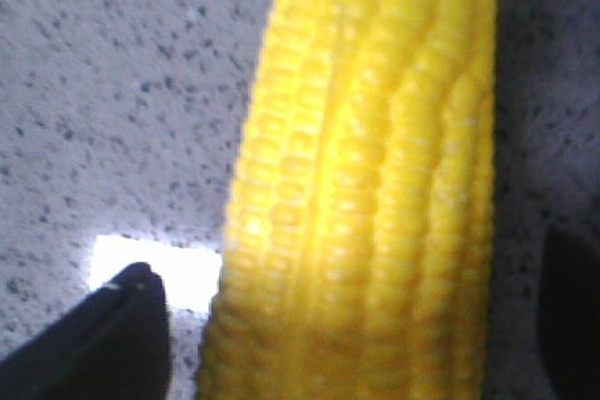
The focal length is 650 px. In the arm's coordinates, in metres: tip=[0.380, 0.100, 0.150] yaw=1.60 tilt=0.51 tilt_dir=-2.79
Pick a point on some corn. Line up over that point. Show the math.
Corn: pixel (344, 347)
Going straight down, the gripper lands at: (361, 305)
Gap right in the image ≈ 0.000 m
Gap up in the image ≈ -0.004 m
Image right, in the arm's axes = (cos(yaw), sin(yaw)) = (cos(1.60), sin(1.60)) = (-0.029, 1.000)
Image up, in the arm's axes = (-sin(yaw), cos(yaw)) = (-1.000, -0.029)
Move = gap right · image right + gap up · image up = 0.000 · (-0.029, 1.000) + (-0.004) · (-1.000, -0.029) = (0.004, 0.000) m
New position = tip + move = (0.380, 0.100) + (0.004, 0.000) = (0.384, 0.100) m
Length of the move = √(0.004² + 0.000²) = 0.004 m
Lined up before the move (within 0.02 m)? 0.004 < 0.02, so yes
